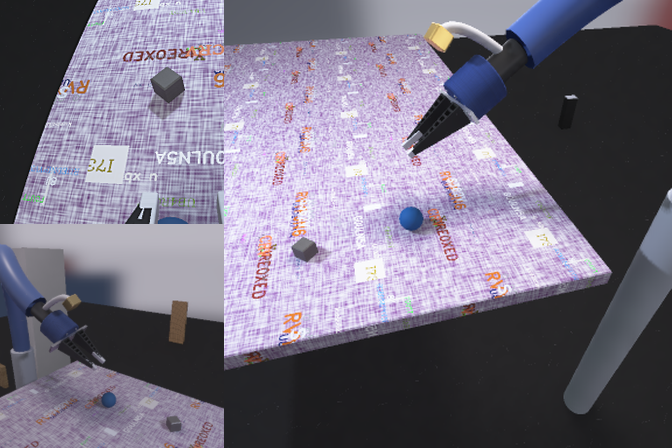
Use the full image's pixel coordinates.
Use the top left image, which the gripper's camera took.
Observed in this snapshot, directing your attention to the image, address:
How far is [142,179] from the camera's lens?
0.977ft

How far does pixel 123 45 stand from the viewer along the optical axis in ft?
1.404

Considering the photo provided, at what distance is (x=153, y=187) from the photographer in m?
0.289

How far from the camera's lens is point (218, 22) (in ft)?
1.306

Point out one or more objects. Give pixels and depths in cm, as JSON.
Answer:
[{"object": "block", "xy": [168, 84], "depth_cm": 32.6}]

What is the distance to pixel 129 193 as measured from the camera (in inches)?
11.57

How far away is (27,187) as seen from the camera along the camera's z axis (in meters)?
0.337

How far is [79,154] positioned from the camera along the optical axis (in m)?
0.341
